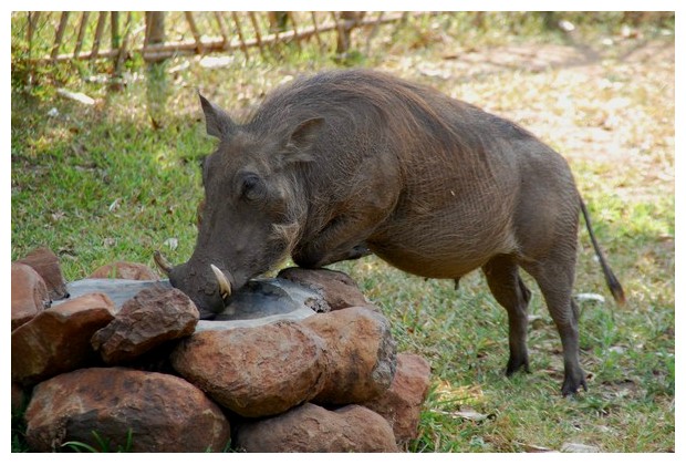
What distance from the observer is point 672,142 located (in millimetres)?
17875

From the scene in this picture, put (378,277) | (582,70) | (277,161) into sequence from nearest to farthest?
1. (277,161)
2. (378,277)
3. (582,70)

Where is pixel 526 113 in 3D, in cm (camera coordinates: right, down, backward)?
(160, -108, -1808)

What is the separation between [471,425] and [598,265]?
5705 mm

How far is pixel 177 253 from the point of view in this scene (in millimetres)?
11703

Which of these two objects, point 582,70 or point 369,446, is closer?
point 369,446

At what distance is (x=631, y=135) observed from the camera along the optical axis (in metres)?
17.9

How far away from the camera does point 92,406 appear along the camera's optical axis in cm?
625

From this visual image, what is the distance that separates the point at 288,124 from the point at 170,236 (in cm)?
400

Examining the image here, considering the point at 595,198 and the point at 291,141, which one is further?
the point at 595,198

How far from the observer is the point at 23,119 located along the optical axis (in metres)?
13.6

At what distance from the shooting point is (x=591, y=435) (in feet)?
30.9

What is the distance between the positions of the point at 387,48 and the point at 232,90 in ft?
13.8

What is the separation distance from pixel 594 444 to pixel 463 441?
1009 millimetres

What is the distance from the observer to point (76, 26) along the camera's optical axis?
14937 millimetres

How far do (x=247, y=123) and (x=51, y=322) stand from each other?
2.51 meters

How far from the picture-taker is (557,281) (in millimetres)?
10852

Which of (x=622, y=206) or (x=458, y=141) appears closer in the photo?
(x=458, y=141)

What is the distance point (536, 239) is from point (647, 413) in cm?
105

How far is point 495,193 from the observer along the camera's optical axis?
32.6ft

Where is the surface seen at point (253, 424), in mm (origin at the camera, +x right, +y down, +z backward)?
(-292, 612, -6777)

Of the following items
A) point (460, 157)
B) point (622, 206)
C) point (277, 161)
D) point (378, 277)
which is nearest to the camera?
point (277, 161)

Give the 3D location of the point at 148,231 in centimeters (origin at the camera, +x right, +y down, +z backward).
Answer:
(-115, -3, -1230)
